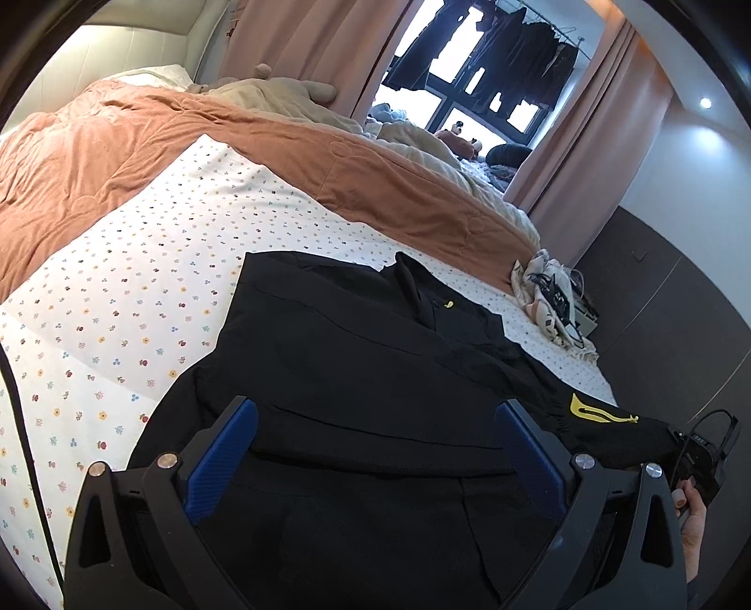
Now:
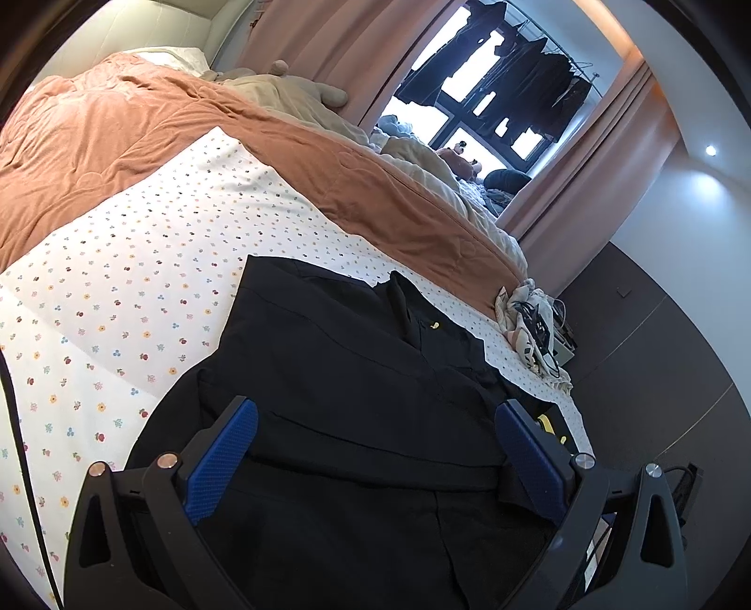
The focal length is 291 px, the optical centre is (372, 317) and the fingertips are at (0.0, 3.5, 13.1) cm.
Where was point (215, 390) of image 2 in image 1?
[213, 386]
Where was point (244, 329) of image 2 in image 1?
[243, 323]
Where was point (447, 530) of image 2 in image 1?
[476, 518]
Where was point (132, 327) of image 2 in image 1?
[131, 335]
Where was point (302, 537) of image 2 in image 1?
[313, 534]
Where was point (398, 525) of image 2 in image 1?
[420, 517]
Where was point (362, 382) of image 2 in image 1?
[372, 366]
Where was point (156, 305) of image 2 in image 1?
[154, 311]
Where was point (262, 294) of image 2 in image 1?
[261, 288]
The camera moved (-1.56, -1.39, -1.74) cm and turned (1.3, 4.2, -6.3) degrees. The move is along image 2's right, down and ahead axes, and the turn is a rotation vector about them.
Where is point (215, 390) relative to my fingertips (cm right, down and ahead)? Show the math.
In image 1: (213, 386)
Lens distortion: noticeable, but triangulation still works here
Without the rotation = (213, 386) rotated by (-1.3, -4.2, 6.3) degrees = (176, 376)
Disparity in x = 176 − 215 = -39 px
Pixels from centre = 176 − 372 = -196 px
Depth = (focal length × move right − pixels from centre × move ahead) ÷ disparity = (291 × (-1.56) − (-196) × (-1.74)) ÷ (-39) = (-453.96 − 341.04) ÷ (-39) = -795 ÷ (-39) = 20.4 cm
Right of the camera ≈ -12.6 cm
Down from the camera ≈ 5.8 cm
From the fingertips = (right, down, depth) − fingertips = (-12.6, 5.8, 20.4) − (0.0, 3.5, 13.1) = (-12.6, 2.3, 7.3) cm
Between the fingers? no
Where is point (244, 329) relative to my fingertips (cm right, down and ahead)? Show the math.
In image 1: (243, 323)
Lens distortion: small
Without the rotation = (243, 323) rotated by (-1.3, -4.2, 6.3) degrees = (216, 314)
Disparity in x = 216 − 244 = -28 px
Pixels from centre = 216 − 372 = -156 px
Depth = (focal length × move right − pixels from centre × move ahead) ÷ disparity = (291 × (-1.56) − (-156) × (-1.74)) ÷ (-28) = (-453.96 − 271.44) ÷ (-28) = -725.4 ÷ (-28) = 25.9 cm
Right of the camera ≈ -12.2 cm
Down from the camera ≈ 1.2 cm
From the fingertips = (right, down, depth) − fingertips = (-12.2, 1.2, 25.9) − (0.0, 3.5, 13.1) = (-12.2, -2.3, 12.8) cm
Between the fingers? no
